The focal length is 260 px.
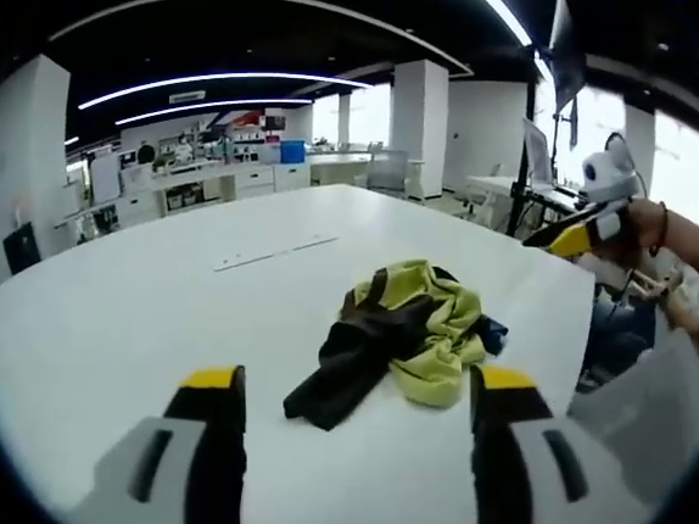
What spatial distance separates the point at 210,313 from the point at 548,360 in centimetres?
50.0

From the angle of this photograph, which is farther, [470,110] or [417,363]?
[470,110]

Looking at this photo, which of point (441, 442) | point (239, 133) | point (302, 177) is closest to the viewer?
point (441, 442)

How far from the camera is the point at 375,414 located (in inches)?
8.61

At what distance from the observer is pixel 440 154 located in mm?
4171

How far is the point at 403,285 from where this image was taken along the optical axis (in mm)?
334

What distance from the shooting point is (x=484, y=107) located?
3.649 m

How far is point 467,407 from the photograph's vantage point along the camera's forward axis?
0.217 meters

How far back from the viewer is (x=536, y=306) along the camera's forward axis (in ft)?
1.209

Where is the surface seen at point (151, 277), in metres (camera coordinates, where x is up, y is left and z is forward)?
(-0.032, 0.427, 0.433)

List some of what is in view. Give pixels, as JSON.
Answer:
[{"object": "white table", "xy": [115, 328]}]

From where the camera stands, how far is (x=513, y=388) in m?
0.077

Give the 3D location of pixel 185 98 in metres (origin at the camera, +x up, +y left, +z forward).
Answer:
(3.552, 3.587, 3.887)

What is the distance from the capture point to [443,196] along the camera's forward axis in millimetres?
4536

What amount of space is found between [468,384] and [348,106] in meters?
6.471

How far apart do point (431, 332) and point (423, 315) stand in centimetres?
2.3

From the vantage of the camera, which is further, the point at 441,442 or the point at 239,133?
the point at 239,133

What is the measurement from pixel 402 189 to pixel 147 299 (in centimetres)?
272.0
